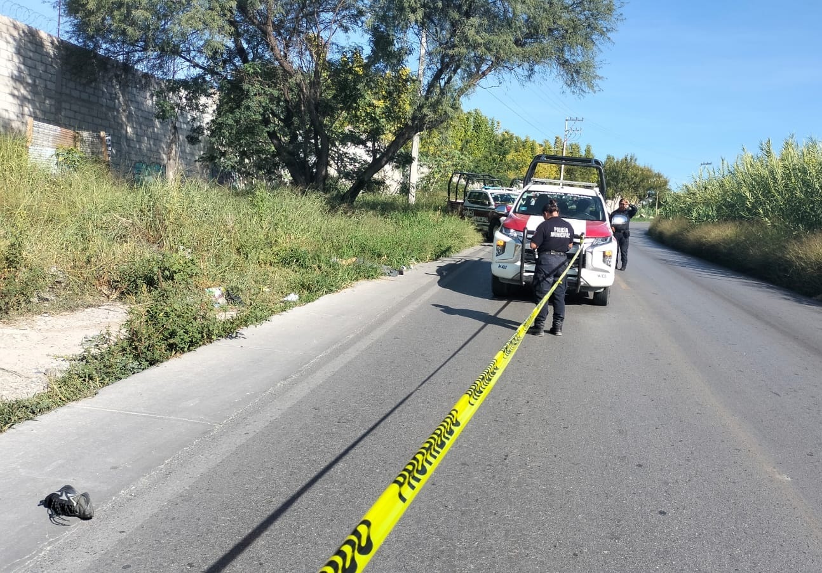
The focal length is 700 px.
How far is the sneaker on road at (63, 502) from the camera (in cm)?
364.8
